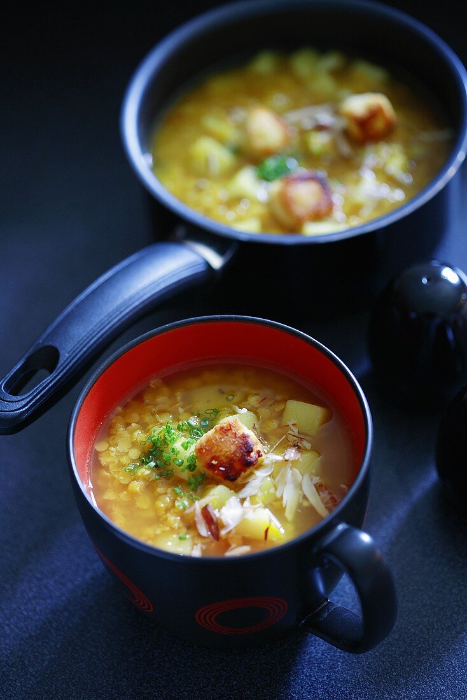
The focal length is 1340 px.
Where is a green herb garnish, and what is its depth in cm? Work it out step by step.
Pixel: (276, 167)
Endpoints: (257, 173), (296, 161)
Size in pixels = sqrt((296 - 257)^2 + (173 - 161)^2) = 41 px
Real size: about 2.0 cm
Distance = focal length * real size / size in pixels = 1340 * 2.0 / 41 = 65.4 cm
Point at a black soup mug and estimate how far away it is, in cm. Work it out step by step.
Pixel: (261, 574)
Endpoints: (152, 333), (354, 652)
Size in pixels = sqrt((354 - 152)^2 + (652 - 333)^2) = 378 px
Real size: about 13.3 cm
Distance = focal length * real size / size in pixels = 1340 * 13.3 / 378 = 47.1 cm
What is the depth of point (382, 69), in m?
0.71
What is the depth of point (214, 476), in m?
0.49
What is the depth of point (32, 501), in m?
0.57
